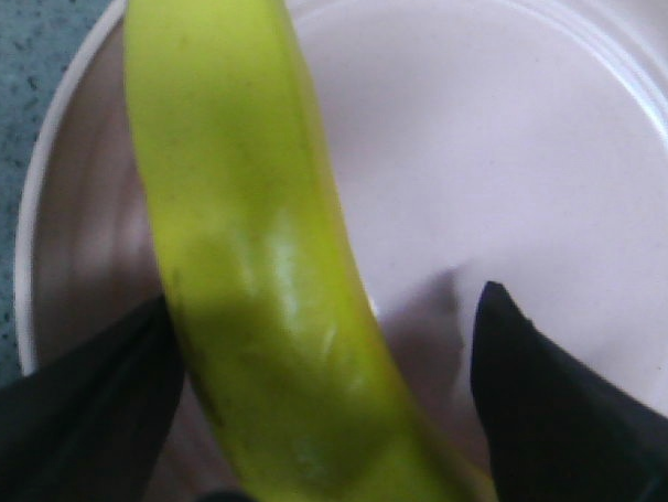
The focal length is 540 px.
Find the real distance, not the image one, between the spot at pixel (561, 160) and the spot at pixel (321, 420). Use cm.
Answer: Around 10.4 cm.
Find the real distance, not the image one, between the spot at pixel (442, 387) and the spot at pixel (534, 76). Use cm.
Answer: Around 8.8 cm.
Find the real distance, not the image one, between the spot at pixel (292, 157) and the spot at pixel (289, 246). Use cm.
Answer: Around 1.6 cm.
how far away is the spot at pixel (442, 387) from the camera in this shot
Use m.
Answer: I'd estimate 0.144 m.
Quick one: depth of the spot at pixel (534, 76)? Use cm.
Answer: Roughly 14.8 cm.
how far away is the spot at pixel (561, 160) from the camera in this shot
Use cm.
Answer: It's 15.1 cm away.
